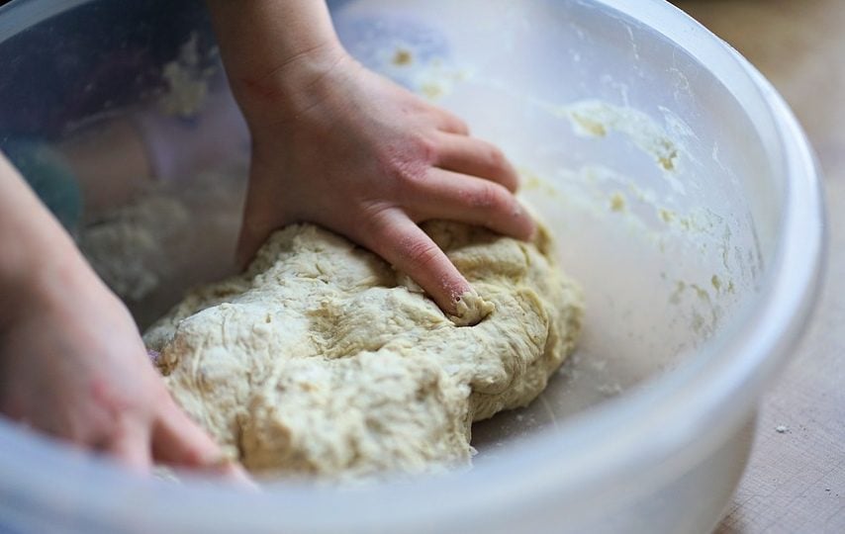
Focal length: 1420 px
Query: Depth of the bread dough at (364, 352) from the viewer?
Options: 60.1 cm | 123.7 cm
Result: 60.1 cm
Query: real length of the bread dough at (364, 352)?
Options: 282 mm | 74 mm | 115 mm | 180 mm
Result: 180 mm
